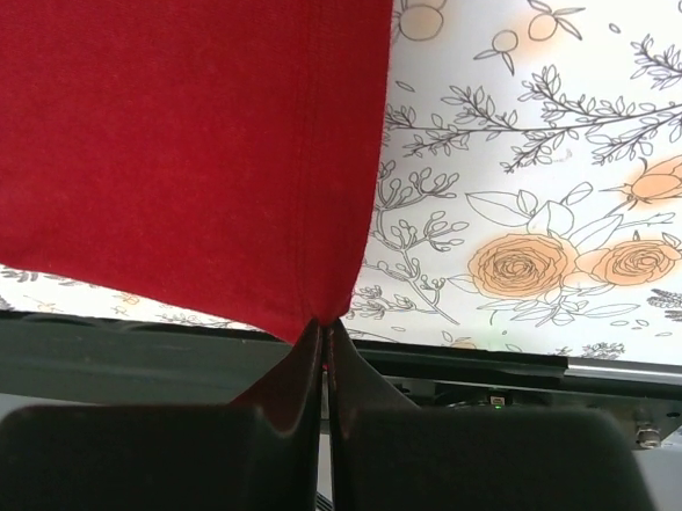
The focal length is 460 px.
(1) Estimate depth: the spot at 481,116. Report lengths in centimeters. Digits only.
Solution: 13.6
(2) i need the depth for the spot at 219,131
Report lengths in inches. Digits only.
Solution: 5.8
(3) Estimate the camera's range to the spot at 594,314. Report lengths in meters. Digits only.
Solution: 0.198
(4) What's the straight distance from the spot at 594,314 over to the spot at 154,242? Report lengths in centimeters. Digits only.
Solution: 19.1
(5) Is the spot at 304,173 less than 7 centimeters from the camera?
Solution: no
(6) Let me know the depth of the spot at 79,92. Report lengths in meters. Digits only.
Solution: 0.145
